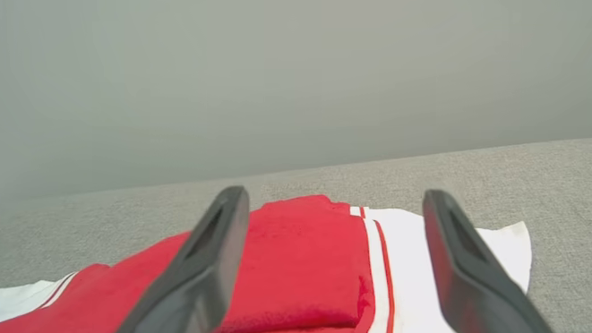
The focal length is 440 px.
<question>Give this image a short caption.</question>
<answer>Red and white cloth before a gripper</answer>
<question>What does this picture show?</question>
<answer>A red and white piece of fabric, possibly a garment, lies crumpled on a grey surface in front of a gripper's two dark fingers.</answer>
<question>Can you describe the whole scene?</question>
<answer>A loosely folded red and white cloth with striped trim rests on a speckled grey surface. Two blurry dark gripper fingers reach in from the bottom edge, one on the left and one on the right. A plain pale grey backdrop fills the upper part of the view.</answer>
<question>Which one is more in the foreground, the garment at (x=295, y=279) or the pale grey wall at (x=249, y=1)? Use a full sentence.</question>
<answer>Of the pale grey wall at (x=249, y=1) and the garment at (x=295, y=279), the one nearer the lens is the garment.</answer>
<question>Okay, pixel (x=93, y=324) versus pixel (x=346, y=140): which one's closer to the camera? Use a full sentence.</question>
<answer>Of the two, pixel (x=93, y=324) and pixel (x=346, y=140), the one nearest the camera is pixel (x=93, y=324).</answer>
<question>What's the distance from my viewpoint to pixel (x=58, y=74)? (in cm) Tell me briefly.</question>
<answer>Along the camera's viewing axis, pixel (x=58, y=74) is 68.5 centimetres out.</answer>
